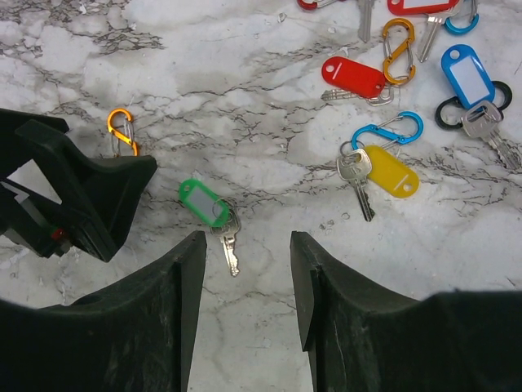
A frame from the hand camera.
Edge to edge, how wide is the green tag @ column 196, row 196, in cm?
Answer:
I'd put it at 2.1 centimetres.
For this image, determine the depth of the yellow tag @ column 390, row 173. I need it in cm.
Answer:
Close to 22.9 centimetres.
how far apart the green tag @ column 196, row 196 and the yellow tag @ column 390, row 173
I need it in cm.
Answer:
I get 14.8 centimetres.
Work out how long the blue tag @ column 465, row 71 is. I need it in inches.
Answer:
I'd say 1.7 inches.
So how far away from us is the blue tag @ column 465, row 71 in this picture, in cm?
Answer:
Estimated at 21.8 centimetres.
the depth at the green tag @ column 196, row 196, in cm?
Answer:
It's roughly 26.0 centimetres from the lens.
